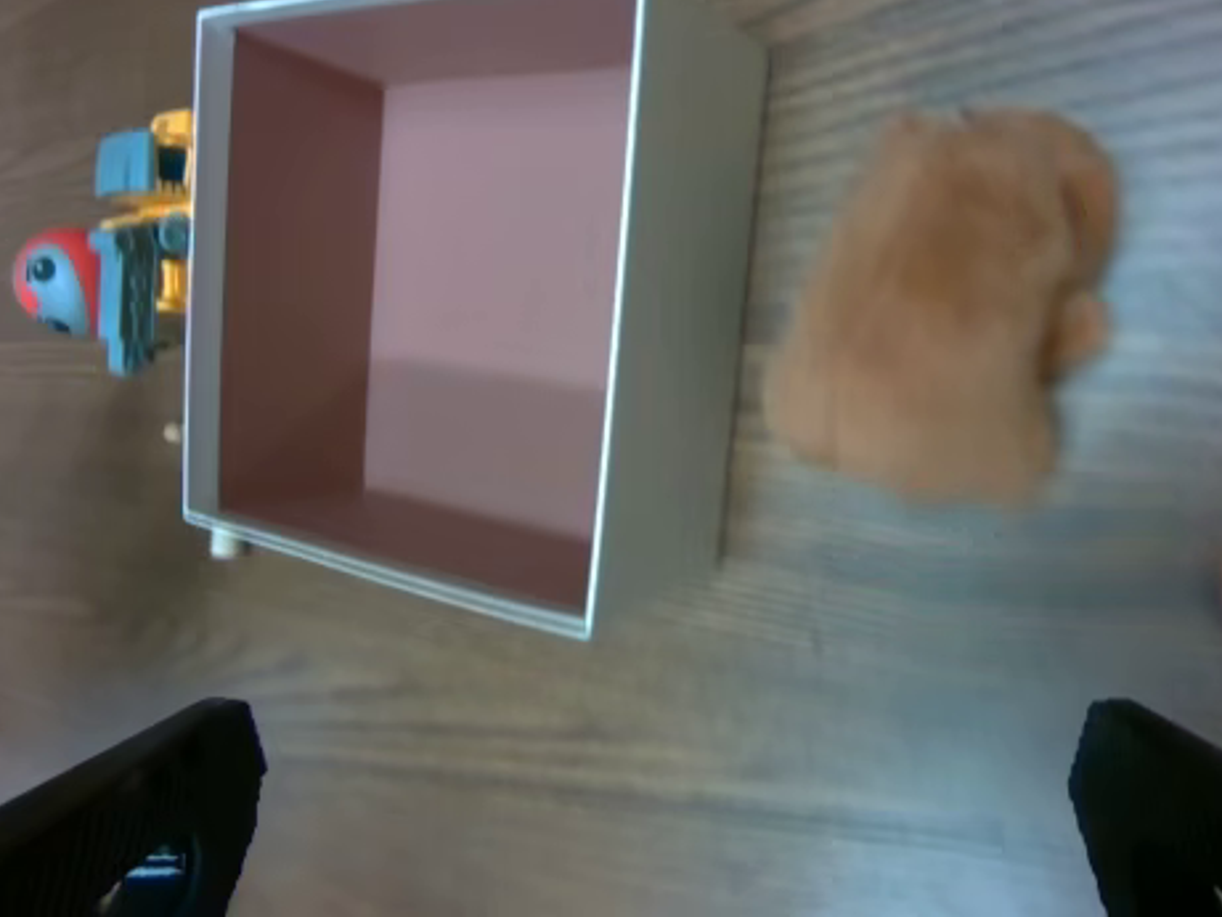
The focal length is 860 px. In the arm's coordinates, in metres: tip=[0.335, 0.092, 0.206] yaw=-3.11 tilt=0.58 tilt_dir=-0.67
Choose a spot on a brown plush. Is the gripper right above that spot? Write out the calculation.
Brown plush: pixel (955, 316)
Going straight down, the gripper lands at: (949, 506)
Offset right in the image ≈ 0.012 m
Offset up in the image ≈ 0.057 m
Image right, in the arm's axes = (cos(yaw), sin(yaw)) = (cos(-3.11), sin(-3.11)) = (-1.000, -0.032)
Image up, in the arm's axes = (-sin(yaw), cos(yaw)) = (0.032, -1.000)
Move = offset right * image right + offset up * image up = 0.012 * (-1.000, -0.032) + 0.057 * (0.032, -1.000) = (-0.010, -0.057) m
New position = tip + move = (0.335, 0.092) + (-0.010, -0.057) = (0.325, 0.035) m
Distance to move = sqrt((-0.010)^2 + (-0.057)^2) = 0.058 m
Lined up (within 0.02 m)? 0.058 >= 0.02, so no
